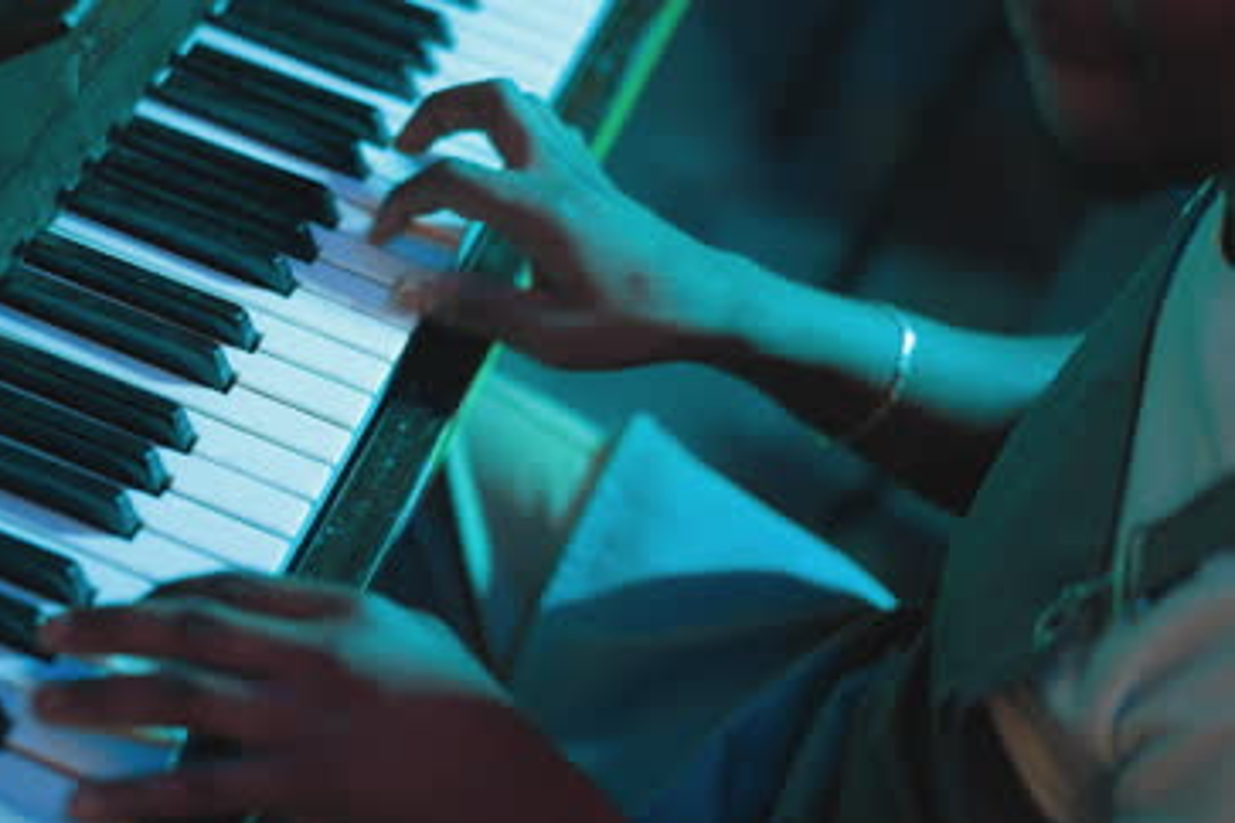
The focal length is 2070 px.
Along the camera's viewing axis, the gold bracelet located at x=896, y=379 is 33.0in out.
